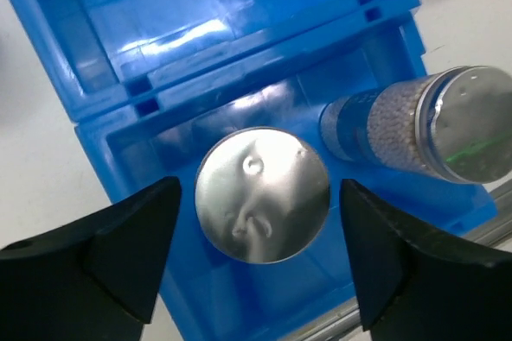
the blue bin @ 176,42 approach depth from the jaw tips ... 161 mm
fingertip-to-blue bin @ 176,42 lateral offset ... Left 73 mm
